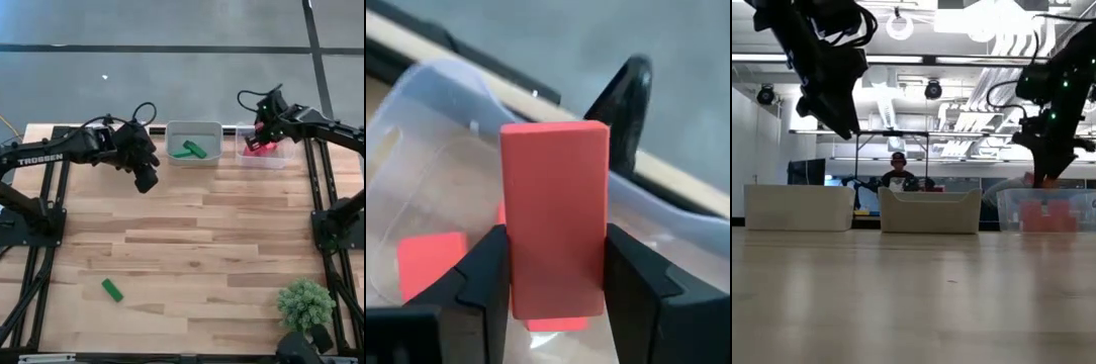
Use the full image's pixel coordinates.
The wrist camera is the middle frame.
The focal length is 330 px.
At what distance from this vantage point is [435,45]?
22.8 cm

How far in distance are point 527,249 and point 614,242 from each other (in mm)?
24

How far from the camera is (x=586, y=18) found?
1.160 m

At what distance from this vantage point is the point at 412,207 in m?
0.214

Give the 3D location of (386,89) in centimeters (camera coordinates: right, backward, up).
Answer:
(-11.6, -22.6, 6.7)

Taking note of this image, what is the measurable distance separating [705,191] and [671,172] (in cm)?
2.9

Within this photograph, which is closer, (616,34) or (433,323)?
(433,323)

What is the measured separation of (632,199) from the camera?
20.4 centimetres

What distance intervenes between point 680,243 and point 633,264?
0.596ft

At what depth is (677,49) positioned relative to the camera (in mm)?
1203

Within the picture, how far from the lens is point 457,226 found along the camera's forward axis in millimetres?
217

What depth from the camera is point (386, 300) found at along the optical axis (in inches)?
7.88

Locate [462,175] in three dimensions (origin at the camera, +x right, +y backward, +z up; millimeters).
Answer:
(-60, -224, 5)

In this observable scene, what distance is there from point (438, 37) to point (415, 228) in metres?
0.140

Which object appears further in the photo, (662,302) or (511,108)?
(511,108)

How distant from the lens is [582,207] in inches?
3.59
